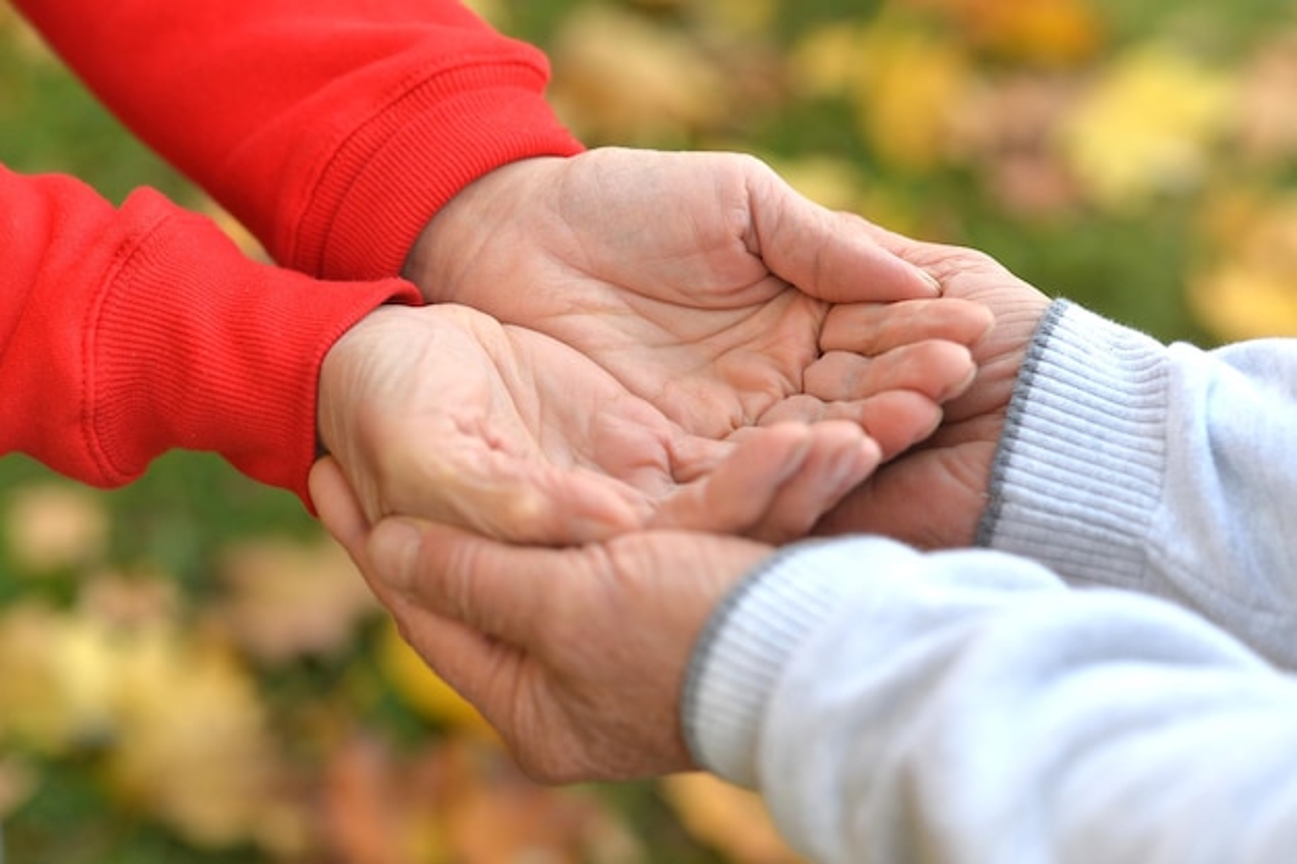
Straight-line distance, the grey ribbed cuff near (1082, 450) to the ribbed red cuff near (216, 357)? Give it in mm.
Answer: 230mm
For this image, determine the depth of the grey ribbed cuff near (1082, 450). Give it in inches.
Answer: 24.7in
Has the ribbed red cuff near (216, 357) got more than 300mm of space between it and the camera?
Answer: yes
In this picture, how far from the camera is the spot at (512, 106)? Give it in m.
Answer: 0.713m
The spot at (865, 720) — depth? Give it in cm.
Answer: 55.5cm
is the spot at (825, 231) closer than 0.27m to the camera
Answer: no
